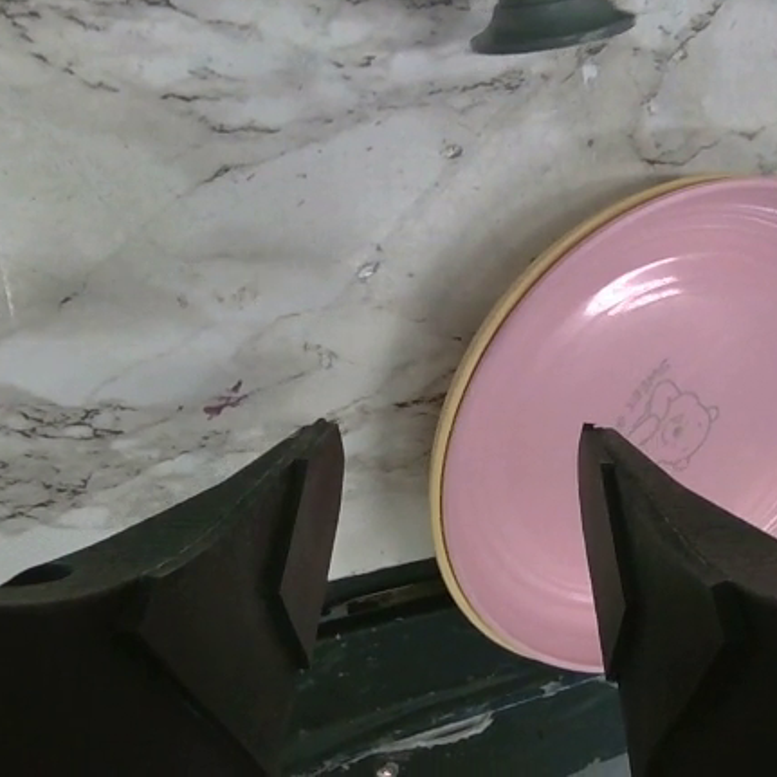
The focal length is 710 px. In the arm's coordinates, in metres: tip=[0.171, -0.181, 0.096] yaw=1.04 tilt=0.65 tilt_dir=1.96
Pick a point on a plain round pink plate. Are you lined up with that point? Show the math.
Plain round pink plate: pixel (731, 325)
Going straight down, the gripper lands at: (353, 322)
Gap right in the picture ≈ 0.139 m
Gap up in the picture ≈ -0.016 m
Picture right, in the arm's axes = (cos(yaw), sin(yaw)) = (cos(1.04), sin(1.04)) = (0.506, 0.862)
Picture up, in the arm's axes = (-sin(yaw), cos(yaw)) = (-0.862, 0.506)
Move = gap right × picture right + gap up × picture up = 0.139 × (0.506, 0.862) + (-0.016) × (-0.862, 0.506) = (0.084, 0.112) m
Target = tip + move = (0.171, -0.181) + (0.084, 0.112) = (0.255, -0.069) m
Distance to move = √(0.084² + 0.112²) = 0.140 m
Lined up (within 0.02 m)? 0.140 ≥ 0.02, so no
